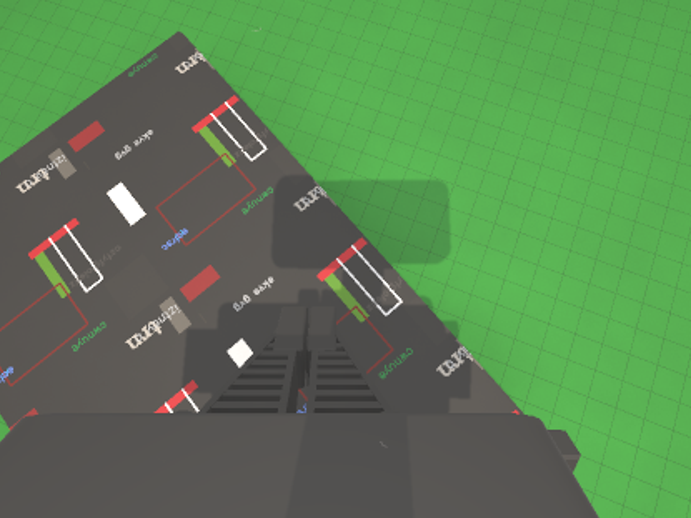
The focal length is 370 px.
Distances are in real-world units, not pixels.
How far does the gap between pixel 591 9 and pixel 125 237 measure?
249 millimetres

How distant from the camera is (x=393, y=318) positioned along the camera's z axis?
0.474 feet

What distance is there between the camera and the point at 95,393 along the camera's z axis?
14.2cm

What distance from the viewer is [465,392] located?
139 millimetres

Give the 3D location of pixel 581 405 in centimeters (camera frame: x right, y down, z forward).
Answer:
(9.8, 6.1, 15.7)

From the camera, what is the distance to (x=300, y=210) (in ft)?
0.50

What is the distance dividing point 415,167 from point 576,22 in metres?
0.11

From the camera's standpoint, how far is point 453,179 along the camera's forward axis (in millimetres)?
176

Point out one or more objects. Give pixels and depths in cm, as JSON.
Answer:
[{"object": "book", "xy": [167, 260], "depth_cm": 15.1}]

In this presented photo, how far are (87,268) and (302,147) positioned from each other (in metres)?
0.11

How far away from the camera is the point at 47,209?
0.512ft

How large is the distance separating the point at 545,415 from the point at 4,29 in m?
0.33

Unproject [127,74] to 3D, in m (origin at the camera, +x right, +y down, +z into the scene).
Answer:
(-0.099, -0.084, 0.167)

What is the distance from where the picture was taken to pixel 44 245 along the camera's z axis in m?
0.15

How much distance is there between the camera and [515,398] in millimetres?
158
